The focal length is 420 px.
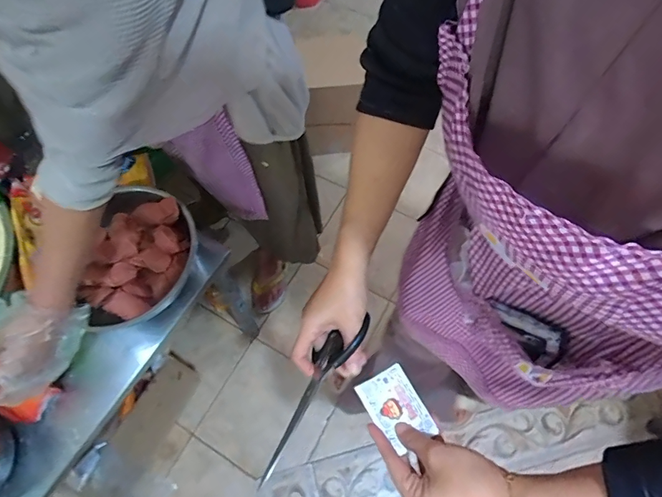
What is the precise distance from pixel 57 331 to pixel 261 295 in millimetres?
799

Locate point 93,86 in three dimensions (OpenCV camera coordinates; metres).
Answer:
(-0.203, -0.139, 0.340)

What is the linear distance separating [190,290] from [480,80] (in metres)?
0.624

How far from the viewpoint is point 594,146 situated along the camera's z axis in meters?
0.214

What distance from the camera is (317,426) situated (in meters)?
1.169

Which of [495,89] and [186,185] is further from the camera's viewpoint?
[186,185]

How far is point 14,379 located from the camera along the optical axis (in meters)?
0.477

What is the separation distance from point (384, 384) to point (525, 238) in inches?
10.58

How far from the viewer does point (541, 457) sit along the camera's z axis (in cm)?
112.4

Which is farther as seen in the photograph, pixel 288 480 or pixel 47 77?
pixel 288 480

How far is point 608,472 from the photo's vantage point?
317mm

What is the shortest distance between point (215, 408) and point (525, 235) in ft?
3.801

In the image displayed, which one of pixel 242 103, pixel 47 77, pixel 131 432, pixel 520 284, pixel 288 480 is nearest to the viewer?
pixel 47 77

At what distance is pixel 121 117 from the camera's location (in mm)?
376

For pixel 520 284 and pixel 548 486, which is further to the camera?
pixel 520 284

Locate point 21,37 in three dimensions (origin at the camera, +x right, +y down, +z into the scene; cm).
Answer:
(-23.4, -16.0, 29.6)

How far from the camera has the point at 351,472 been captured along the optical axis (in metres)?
1.122

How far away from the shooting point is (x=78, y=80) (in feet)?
1.083

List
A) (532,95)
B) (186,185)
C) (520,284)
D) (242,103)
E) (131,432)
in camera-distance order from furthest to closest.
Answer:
1. (186,185)
2. (131,432)
3. (242,103)
4. (520,284)
5. (532,95)

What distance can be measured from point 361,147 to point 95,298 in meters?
0.553

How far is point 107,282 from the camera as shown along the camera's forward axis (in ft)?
2.310

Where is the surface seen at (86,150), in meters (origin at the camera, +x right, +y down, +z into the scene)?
(-0.229, -0.092, 0.374)

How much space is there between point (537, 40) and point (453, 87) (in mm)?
105
